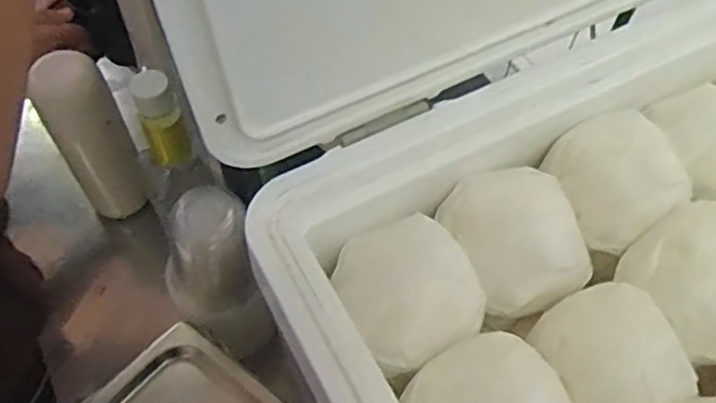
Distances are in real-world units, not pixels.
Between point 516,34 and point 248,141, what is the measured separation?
0.179 metres

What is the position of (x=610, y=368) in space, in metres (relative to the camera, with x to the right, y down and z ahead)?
(0.131, 0.086, 0.342)

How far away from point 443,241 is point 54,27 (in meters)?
0.444

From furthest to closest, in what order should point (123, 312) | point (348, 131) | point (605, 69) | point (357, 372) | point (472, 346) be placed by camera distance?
point (123, 312) > point (605, 69) > point (348, 131) > point (472, 346) > point (357, 372)

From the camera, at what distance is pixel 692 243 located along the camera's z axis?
37.8 centimetres

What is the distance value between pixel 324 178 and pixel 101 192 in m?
0.395

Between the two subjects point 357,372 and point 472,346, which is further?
point 472,346

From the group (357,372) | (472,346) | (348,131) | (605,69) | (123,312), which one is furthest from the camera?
(123,312)

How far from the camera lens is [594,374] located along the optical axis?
0.345m

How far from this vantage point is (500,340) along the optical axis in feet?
1.129

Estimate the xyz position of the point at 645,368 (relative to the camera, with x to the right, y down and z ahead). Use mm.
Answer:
(147, 86, 339)

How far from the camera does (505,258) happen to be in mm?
375

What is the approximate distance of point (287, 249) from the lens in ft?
1.109

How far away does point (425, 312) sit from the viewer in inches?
13.93

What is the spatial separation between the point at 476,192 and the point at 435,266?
58mm

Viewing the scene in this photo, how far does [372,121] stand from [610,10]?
17.5 cm

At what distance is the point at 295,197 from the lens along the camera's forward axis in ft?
1.165

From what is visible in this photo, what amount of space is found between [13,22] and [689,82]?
428 mm

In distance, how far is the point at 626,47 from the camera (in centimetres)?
42.7

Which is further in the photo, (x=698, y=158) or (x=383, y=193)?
(x=698, y=158)

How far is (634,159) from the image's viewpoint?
1.328 ft

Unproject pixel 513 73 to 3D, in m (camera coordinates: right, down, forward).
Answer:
(0.097, -0.079, 0.405)
